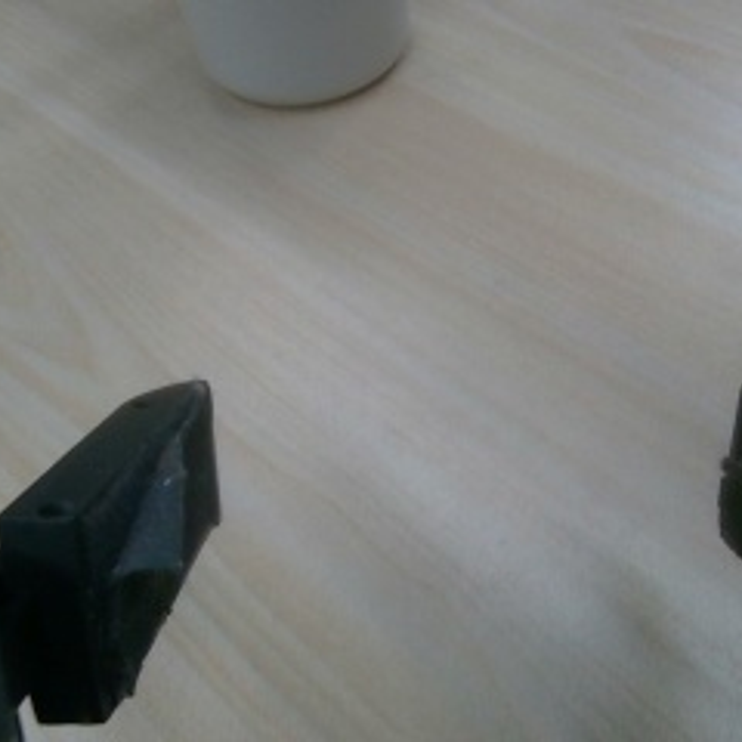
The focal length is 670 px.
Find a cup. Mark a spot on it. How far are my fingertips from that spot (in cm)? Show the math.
Where the fingertips would meet: at (460, 409), depth ≈ 11.2 cm
Cup: at (295, 47), depth ≈ 19.8 cm
Ahead = object depth - fingertip depth = 19.8 - 11.2 = 8.6 cm
Right of the fingertips ≈ -4.2 cm
Down from the fingertips ≈ -10.2 cm
Total distance = √(ahead² + right² + down²) = √(8.6² + (-4.2)² + (-10.2)²) = 14.0 cm
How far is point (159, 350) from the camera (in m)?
0.163
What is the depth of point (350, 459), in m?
0.143
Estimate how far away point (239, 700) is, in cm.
11.9
